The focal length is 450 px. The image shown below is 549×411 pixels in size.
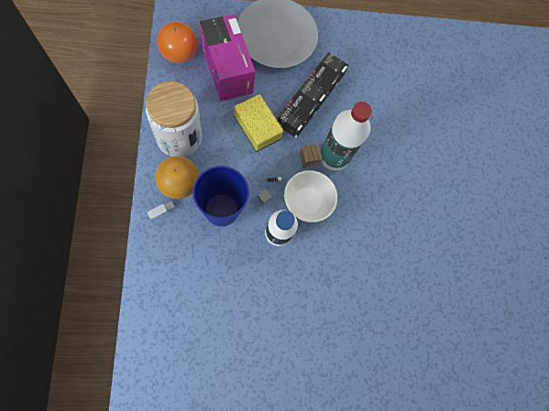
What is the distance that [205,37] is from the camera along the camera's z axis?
2.693 feet

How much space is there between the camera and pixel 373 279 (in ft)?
2.666

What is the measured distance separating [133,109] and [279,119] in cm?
88.4

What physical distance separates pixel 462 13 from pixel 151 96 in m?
1.588

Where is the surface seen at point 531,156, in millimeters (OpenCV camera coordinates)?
(529, -102, 916)

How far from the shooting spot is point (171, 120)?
0.707 metres

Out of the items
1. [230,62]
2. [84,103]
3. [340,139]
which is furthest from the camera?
[84,103]

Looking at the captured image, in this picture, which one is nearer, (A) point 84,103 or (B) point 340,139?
(B) point 340,139

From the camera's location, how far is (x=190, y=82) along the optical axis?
2.893 ft

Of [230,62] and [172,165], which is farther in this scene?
[230,62]

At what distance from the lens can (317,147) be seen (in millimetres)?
837

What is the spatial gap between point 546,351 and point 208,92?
31.33 inches

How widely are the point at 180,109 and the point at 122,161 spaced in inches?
34.14

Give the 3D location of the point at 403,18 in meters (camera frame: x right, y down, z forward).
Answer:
(0.284, -0.410, 0.976)

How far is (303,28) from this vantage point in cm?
93.1

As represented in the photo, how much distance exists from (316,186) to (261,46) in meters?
0.319

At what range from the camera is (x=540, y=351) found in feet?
2.652

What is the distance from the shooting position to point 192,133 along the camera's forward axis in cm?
76.4

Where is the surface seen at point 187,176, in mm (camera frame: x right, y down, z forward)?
(-149, -50, 762)

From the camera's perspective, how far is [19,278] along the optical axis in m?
1.079

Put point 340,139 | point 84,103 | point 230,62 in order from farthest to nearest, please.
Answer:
point 84,103 > point 230,62 > point 340,139

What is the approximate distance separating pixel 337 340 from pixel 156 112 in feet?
1.608
